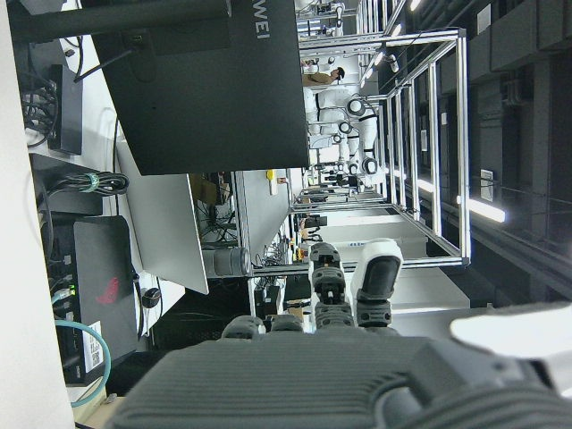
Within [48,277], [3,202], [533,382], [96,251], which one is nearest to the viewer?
[533,382]

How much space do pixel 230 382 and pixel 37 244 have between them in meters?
0.533

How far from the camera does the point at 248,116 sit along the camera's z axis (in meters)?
0.667

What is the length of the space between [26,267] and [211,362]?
50.2cm

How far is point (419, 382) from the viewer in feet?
0.232

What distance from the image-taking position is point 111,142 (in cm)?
86.6

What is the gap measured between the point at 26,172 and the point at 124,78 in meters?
0.243

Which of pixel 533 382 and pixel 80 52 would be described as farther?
pixel 80 52

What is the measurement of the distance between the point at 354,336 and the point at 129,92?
27.31 inches

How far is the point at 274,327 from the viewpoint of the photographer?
181mm

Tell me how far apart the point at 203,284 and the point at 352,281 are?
2.334 feet

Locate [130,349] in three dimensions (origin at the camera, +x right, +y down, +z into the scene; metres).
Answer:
(-0.301, 0.252, 0.793)

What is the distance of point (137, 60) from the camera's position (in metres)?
0.651

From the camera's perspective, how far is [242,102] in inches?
25.76

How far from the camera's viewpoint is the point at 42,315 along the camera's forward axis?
50.6 centimetres

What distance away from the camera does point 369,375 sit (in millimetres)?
81

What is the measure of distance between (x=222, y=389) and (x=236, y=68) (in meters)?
0.607

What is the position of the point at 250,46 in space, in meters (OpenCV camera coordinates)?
(-0.054, -0.252, 0.608)

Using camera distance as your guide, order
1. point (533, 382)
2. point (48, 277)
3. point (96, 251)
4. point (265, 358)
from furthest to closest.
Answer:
point (96, 251), point (48, 277), point (265, 358), point (533, 382)

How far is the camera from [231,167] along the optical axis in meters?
0.723

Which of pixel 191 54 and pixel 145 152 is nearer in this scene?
pixel 191 54

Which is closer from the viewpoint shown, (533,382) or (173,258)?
(533,382)

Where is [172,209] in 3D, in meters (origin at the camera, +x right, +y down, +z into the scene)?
(-0.236, -0.016, 0.849)
